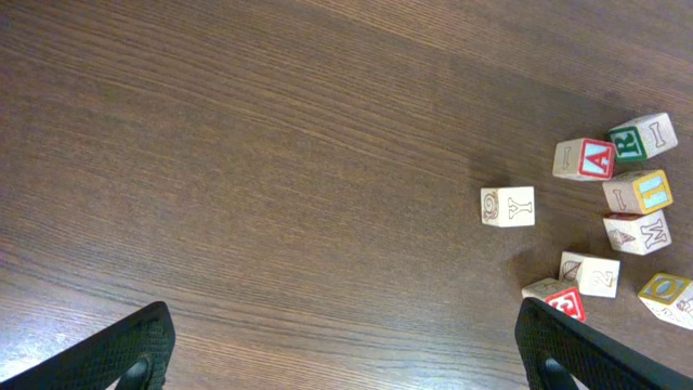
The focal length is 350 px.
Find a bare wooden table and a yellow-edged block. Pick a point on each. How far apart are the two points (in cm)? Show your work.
Bare wooden table: pixel (239, 163), depth ≈ 27.9 cm
Yellow-edged block: pixel (639, 192), depth ≈ 28.5 cm
Difference across the image ≈ 32.5 cm
Depth difference = 28.5 - 27.9 = 0.6 cm
Total distance = √(difference across the image² + depth difference²) = √(32.5² + 0.6²) = 32.5 cm
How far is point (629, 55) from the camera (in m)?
0.317
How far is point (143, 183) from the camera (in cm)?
27.1
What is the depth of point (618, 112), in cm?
31.6
